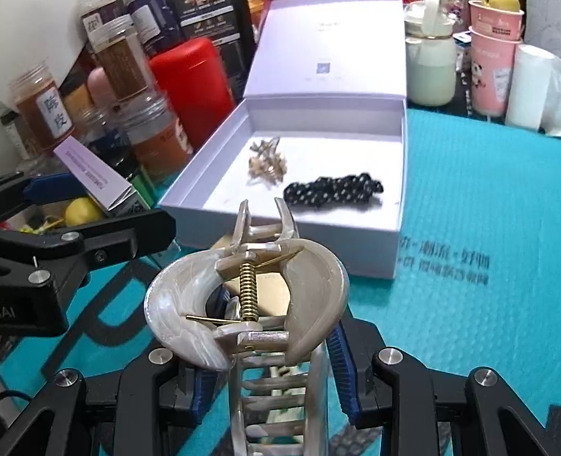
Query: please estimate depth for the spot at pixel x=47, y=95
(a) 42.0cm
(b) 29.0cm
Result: (b) 29.0cm
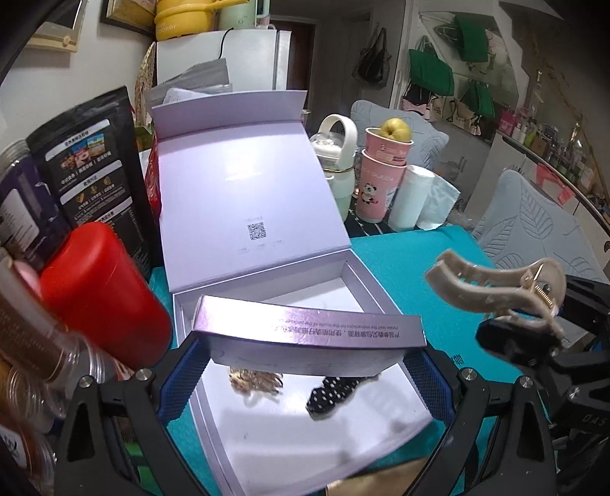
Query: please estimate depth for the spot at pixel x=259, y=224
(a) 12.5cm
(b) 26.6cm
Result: (b) 26.6cm
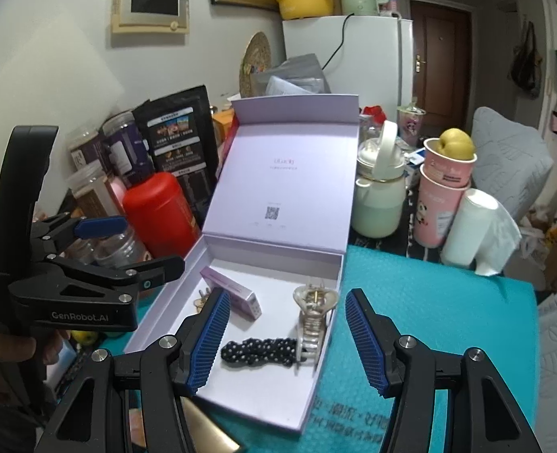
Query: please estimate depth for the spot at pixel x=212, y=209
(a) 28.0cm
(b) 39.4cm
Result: (b) 39.4cm
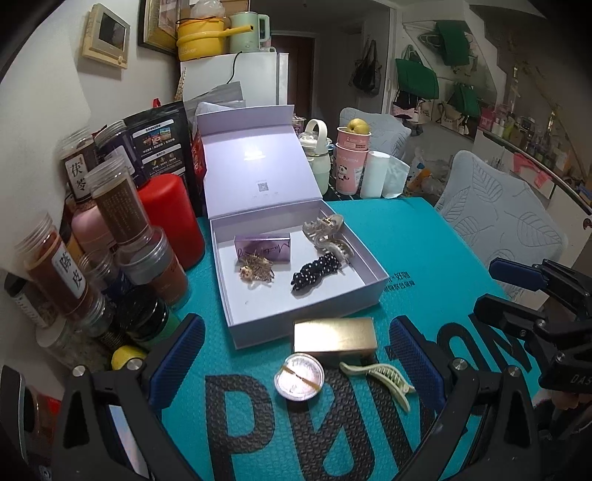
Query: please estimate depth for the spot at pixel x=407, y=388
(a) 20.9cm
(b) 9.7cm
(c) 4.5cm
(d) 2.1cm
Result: (a) 20.9cm
